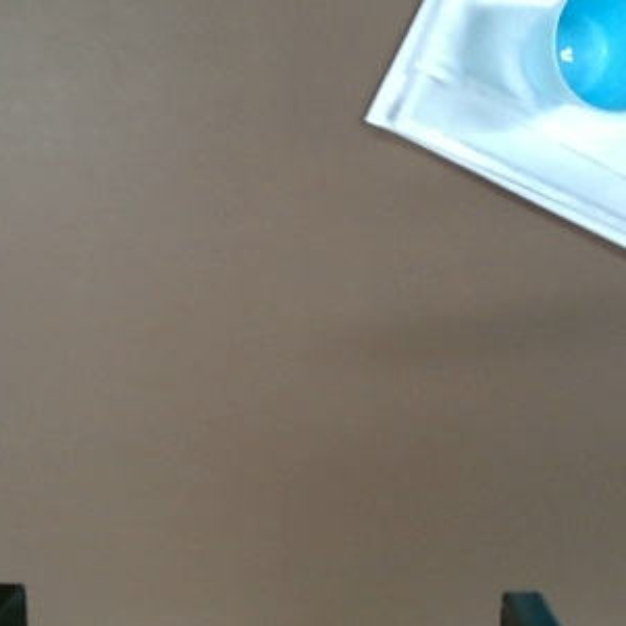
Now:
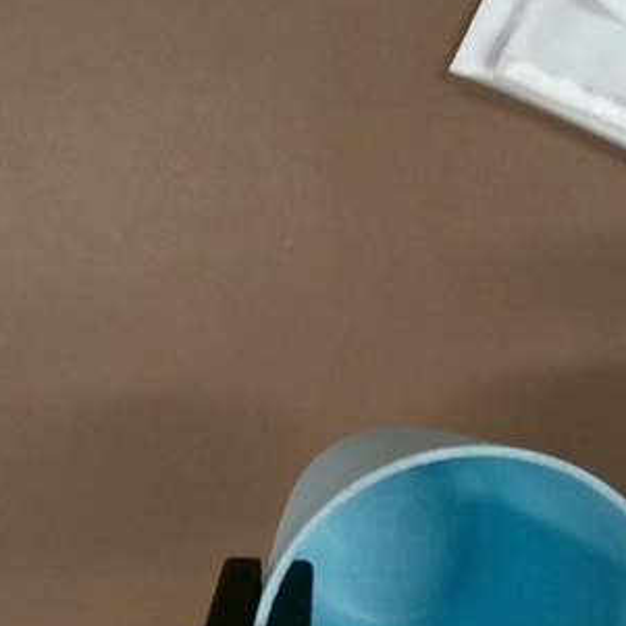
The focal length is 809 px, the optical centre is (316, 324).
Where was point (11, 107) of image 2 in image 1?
[87, 137]
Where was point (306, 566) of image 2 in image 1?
on the gripper
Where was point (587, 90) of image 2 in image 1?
[445, 137]
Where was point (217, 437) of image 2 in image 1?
[223, 345]
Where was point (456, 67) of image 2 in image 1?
[369, 119]
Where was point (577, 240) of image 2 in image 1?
[439, 223]
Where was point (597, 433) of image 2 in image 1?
[450, 335]
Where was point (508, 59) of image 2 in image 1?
[400, 119]
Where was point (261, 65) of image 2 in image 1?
[251, 115]
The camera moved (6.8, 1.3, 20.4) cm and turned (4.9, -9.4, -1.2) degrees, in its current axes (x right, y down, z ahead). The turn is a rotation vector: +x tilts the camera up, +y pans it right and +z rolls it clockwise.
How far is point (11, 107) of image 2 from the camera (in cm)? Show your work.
In image 1: (87, 137)
Lens distortion: small
Without the rotation = (87, 137) rotated by (-4.9, 9.4, 1.2) degrees = (231, 210)
Shift in x = 231 - 11 = 220 px
Pixels from centre = 231 - 316 = -85 px
Depth = (focal length * move right - pixels from centre * move ahead) / shift = (809 * 6.8 - (-85) * 20.4) / 220 = (5501.2 - (-1734)) / 220 = 7235.2 / 220 = 32.9 cm
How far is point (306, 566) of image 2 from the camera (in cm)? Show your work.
In image 1: it moves with the camera, so can't triangulate
Depth ≈ 15.7 cm
